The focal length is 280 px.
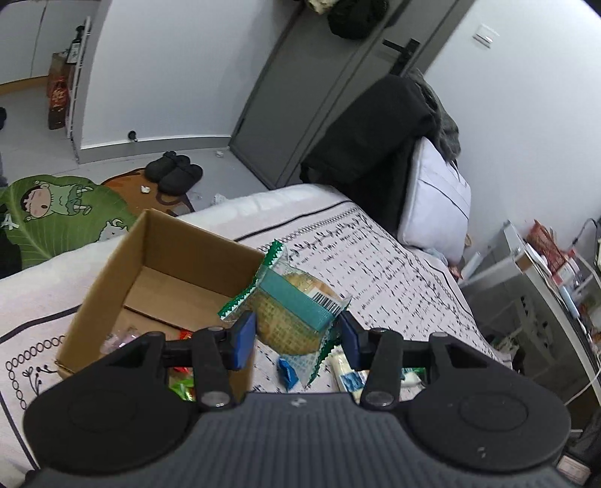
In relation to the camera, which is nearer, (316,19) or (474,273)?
(474,273)

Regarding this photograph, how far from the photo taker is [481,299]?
3.073 ft

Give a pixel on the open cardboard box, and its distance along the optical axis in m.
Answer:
(113, 277), 0.228 m

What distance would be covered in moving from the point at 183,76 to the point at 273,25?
0.532m

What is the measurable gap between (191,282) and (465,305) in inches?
24.89

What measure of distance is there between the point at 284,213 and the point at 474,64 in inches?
38.28

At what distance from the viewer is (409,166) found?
64.1 cm

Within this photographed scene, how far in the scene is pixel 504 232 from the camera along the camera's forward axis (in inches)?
29.72

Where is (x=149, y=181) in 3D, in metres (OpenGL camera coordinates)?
(-0.645, 0.302, -1.067)

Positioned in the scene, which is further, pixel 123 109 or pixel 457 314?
pixel 123 109

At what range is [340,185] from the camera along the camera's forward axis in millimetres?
708

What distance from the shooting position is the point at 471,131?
0.830m

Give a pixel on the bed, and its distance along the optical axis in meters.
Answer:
(394,270), 0.578 meters

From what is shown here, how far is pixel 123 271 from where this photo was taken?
0.823ft

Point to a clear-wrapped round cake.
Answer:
(291,319)

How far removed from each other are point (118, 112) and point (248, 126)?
75.5cm

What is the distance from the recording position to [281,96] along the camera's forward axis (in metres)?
1.295

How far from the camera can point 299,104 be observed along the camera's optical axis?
4.092ft

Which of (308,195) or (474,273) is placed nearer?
(308,195)

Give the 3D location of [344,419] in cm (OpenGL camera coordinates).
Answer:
(1.1, -3.8, -5.5)
